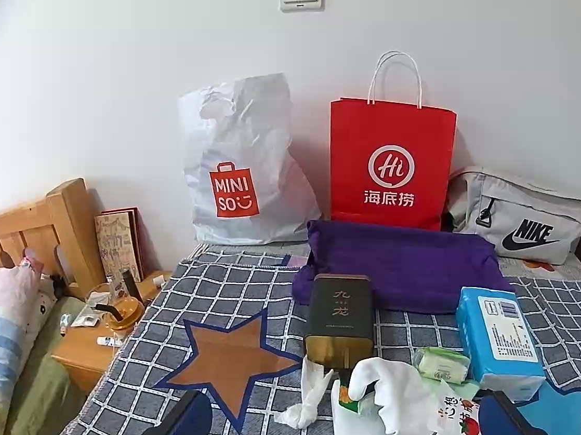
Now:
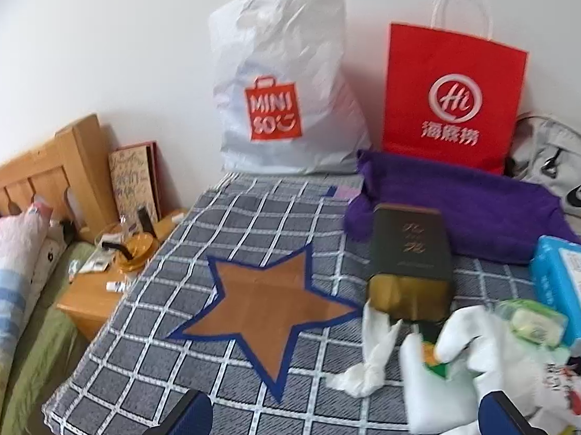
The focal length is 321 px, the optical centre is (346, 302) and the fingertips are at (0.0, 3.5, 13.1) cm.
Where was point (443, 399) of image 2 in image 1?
[358, 428]
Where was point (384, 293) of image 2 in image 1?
[320, 349]
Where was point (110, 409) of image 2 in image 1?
out of view
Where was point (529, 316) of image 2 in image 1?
[434, 361]
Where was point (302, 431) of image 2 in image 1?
out of view
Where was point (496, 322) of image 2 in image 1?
[396, 368]
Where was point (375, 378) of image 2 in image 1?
[308, 414]
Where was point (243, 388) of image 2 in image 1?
[213, 424]
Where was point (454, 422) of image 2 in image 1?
out of view
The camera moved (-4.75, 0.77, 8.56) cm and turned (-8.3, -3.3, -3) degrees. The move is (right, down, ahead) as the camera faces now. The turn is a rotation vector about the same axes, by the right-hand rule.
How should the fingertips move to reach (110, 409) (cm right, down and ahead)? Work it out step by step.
In image 1: out of view, so can't triangulate
Depth ≈ 21.7 cm
Right of the camera ≈ -21.1 cm
Down from the camera ≈ 9.6 cm
Offset = (right, down, depth) − fingertips = (-21.1, 9.6, 21.7) − (0.0, 3.5, 13.1) = (-21.1, 6.1, 8.6) cm
Between the fingers? no
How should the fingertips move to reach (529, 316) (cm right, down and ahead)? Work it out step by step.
In image 1: (434, 361)
Lens distortion: too large to triangulate
Depth ≈ 24.3 cm
Right of the camera ≈ 15.8 cm
Down from the camera ≈ 1.2 cm
Offset = (right, down, depth) − fingertips = (15.8, 1.2, 24.3) − (0.0, 3.5, 13.1) = (15.8, -2.3, 11.2) cm
Between the fingers? no
